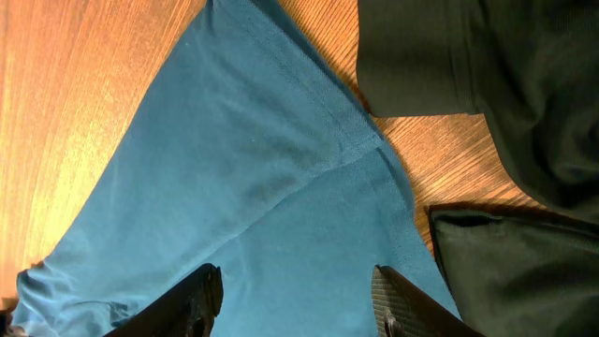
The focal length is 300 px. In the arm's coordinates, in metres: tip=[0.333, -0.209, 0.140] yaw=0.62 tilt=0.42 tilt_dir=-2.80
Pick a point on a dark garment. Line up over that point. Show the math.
Dark garment: pixel (496, 57)
Going straight down, the gripper lands at: (377, 157)
Gap right in the image ≈ 0.062 m
Gap up in the image ≈ 0.069 m
Image right, in the arm's axes = (cos(yaw), sin(yaw)) = (cos(0.62), sin(0.62)) = (0.814, 0.581)
Image up, in the arm's axes = (-sin(yaw), cos(yaw)) = (-0.581, 0.814)
Move = gap right × image right + gap up × image up = 0.062 × (0.814, 0.581) + 0.069 × (-0.581, 0.814) = (0.010, 0.092) m
Target = tip + move = (0.333, -0.209) + (0.010, 0.092) = (0.343, -0.117) m
Length of the move = √(0.010² + 0.092²) = 0.093 m
Already lined up (within 0.02 m)? 0.093 ≥ 0.02, so no
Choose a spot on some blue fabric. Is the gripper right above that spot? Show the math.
Blue fabric: pixel (253, 183)
Going straight down, the gripper lands at: (377, 157)
Gap right in the image ≈ -0.110 m
Gap up in the image ≈ -0.039 m
Image right, in the arm's axes = (cos(yaw), sin(yaw)) = (cos(0.62), sin(0.62)) = (0.814, 0.581)
Image up, in the arm's axes = (-sin(yaw), cos(yaw)) = (-0.581, 0.814)
Move = gap right × image right + gap up × image up = -0.110 × (0.814, 0.581) + (-0.039) × (-0.581, 0.814) = (-0.067, -0.096) m
Target = tip + move = (0.333, -0.209) + (-0.067, -0.096) = (0.266, -0.305) m
Length of the move = √((-0.067)² + (-0.096)²) = 0.117 m
Lined up (within 0.02 m)? 0.117 ≥ 0.02, so no
